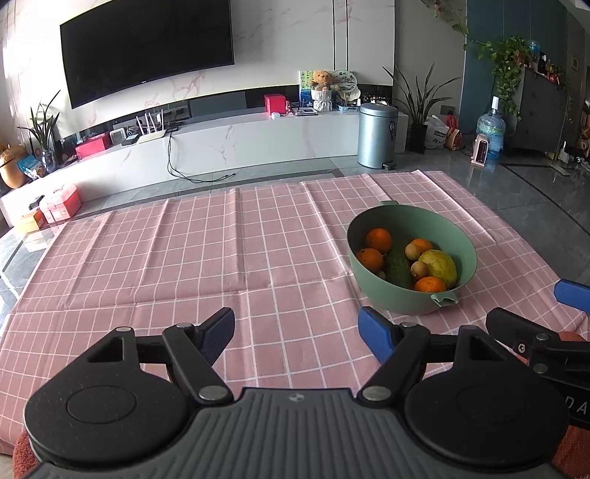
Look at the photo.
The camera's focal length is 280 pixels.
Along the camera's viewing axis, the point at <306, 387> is 28.9 centimetres out.
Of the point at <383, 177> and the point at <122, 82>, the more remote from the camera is the point at <122, 82>.
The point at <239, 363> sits 31.5 centimetres from the camera.
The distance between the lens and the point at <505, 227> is 50.9 centimetres.
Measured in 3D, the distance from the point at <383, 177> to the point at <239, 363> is 58.3 centimetres.
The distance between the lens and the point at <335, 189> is 64.9 centimetres.
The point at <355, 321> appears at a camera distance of 35.5 centimetres.
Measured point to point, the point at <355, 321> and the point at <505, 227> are 45.6 centimetres apart.
